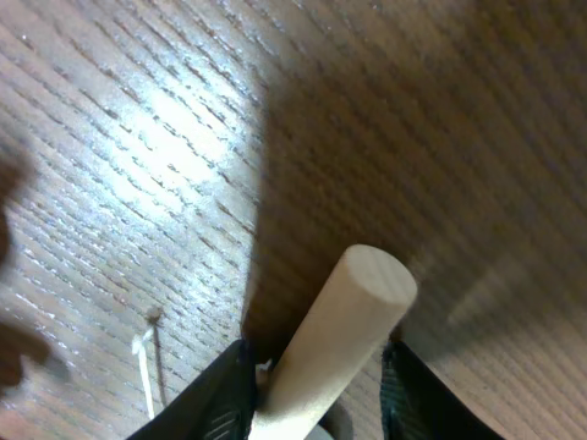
point 313,119 depth (from camera) (inches) ... 2.7
point 582,110 z-depth (inches) ... 2.5
point 171,61 depth (inches) ... 2.6
distance between point 196,352 and point 171,61 (inches) ... 2.7
point 196,352 z distance from camera (inches) ... 3.9
point 17,67 distance from lens (inches) ... 2.7
point 582,110 → point 17,67 length (inches) ... 3.8
